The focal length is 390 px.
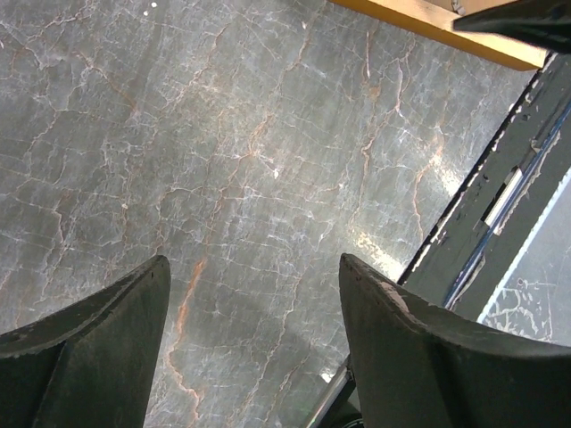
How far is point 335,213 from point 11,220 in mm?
221

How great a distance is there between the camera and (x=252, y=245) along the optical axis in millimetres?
280

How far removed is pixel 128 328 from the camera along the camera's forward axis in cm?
9.7

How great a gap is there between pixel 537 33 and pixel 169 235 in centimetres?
27.0

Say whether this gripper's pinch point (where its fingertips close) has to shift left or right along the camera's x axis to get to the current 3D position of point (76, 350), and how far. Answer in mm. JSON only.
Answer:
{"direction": "left", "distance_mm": 26}

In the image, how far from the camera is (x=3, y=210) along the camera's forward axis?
0.662 ft

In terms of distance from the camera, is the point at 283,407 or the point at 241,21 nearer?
the point at 241,21

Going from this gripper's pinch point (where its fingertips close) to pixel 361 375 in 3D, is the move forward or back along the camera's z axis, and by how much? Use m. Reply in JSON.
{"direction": "back", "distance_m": 0.031}

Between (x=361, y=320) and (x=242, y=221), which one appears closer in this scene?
(x=361, y=320)

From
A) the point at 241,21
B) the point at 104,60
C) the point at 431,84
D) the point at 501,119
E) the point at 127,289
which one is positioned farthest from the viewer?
the point at 501,119

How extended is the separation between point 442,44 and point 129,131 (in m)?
0.269

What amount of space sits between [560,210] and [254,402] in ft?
1.309

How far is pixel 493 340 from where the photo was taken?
0.072 m

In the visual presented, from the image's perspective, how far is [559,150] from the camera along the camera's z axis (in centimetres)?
43.6

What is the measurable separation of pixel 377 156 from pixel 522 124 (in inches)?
7.38

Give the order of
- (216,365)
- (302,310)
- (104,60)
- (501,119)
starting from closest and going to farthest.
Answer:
(104,60) → (216,365) → (302,310) → (501,119)

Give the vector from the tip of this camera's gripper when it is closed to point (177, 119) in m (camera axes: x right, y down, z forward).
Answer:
(-0.055, -0.079, 0.092)

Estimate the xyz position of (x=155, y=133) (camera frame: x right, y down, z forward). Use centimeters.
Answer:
(-8.1, -5.0, 23.5)

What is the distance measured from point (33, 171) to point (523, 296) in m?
0.488

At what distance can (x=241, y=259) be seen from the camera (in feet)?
0.912

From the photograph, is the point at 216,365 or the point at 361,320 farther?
the point at 216,365

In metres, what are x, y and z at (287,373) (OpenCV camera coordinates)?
(0.001, 0.130, 0.314)

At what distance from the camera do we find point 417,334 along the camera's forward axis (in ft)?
0.257

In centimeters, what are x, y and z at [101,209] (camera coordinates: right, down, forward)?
(-11.2, -0.2, 22.7)

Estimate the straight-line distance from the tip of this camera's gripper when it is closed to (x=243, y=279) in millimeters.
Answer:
137

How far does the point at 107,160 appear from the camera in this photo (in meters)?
0.224

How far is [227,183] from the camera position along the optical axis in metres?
0.263
